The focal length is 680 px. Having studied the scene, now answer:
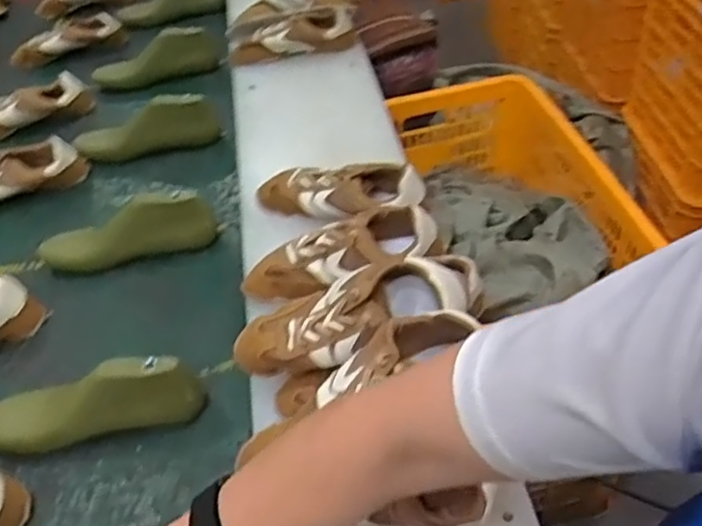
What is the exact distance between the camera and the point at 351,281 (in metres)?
0.68

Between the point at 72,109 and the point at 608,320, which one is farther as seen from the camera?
the point at 72,109

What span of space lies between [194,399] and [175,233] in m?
0.27

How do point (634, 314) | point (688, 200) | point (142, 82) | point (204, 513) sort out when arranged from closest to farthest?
1. point (634, 314)
2. point (204, 513)
3. point (142, 82)
4. point (688, 200)

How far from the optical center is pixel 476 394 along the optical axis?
0.30 metres

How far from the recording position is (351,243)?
0.77m

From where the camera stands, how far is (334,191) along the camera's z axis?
86.0 cm

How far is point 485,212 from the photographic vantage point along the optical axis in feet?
3.64

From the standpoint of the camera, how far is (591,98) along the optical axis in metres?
1.84

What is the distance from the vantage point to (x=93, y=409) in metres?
0.70

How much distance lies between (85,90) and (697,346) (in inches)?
50.10

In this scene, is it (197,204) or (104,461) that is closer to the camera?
(104,461)

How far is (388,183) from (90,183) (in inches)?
21.73

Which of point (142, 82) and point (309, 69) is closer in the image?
point (309, 69)

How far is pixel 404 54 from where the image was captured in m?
1.71

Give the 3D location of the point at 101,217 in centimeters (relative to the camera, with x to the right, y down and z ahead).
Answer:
(-42.8, -7.8, 116.1)

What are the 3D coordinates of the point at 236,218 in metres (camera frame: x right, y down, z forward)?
(-0.173, -0.067, 1.025)

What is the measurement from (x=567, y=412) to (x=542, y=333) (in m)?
0.04

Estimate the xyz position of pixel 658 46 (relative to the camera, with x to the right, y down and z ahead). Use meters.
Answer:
(0.726, -0.510, 1.599)

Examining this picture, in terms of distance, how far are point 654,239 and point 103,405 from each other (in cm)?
82.9

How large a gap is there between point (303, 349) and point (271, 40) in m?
0.77

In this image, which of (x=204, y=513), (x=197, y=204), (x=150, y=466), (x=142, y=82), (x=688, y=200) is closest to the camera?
(x=204, y=513)

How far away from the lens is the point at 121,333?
2.815ft
